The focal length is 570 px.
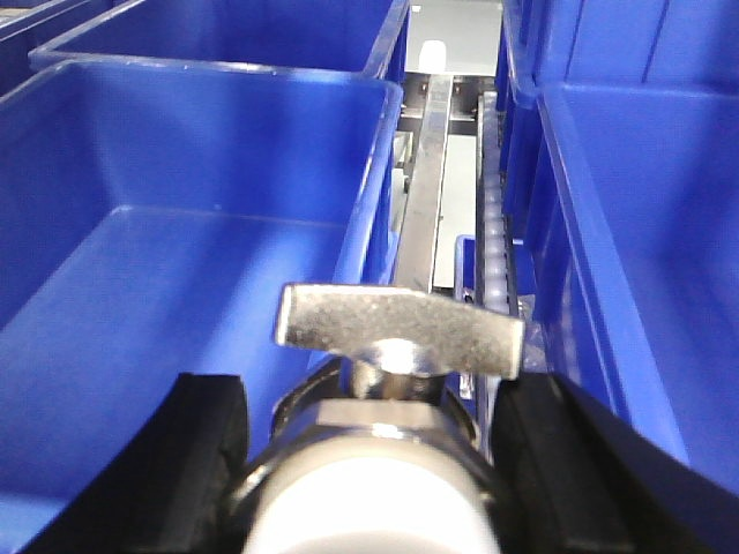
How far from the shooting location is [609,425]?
3.56 inches

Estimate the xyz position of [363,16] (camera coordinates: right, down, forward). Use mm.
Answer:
(-10, -379, 897)

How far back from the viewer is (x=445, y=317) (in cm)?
10.5

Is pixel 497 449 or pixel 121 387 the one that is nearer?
pixel 497 449

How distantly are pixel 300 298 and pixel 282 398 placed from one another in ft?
0.106

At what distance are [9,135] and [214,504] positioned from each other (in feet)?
1.635

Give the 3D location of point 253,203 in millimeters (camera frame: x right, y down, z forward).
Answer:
(-122, -57, 597)

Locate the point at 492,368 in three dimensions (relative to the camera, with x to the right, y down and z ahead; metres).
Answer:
(0.023, 0.021, 0.105)

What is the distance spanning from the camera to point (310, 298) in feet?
0.352

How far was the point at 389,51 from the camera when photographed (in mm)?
585

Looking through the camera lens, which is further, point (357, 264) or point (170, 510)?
point (357, 264)

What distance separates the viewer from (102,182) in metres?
0.587

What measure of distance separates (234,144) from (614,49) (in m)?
0.354

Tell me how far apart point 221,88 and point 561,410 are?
497 mm

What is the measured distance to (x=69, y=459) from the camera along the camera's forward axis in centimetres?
39.3

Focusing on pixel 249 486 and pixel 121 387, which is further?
pixel 121 387

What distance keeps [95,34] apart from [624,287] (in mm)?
584

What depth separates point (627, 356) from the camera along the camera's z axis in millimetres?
259

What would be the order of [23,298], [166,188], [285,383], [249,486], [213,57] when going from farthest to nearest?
[213,57], [166,188], [23,298], [285,383], [249,486]

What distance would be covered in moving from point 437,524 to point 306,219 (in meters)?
0.531

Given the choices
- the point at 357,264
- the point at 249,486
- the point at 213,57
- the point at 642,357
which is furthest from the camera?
the point at 213,57

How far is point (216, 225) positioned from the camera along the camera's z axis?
0.593 metres

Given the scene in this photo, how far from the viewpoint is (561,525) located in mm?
72
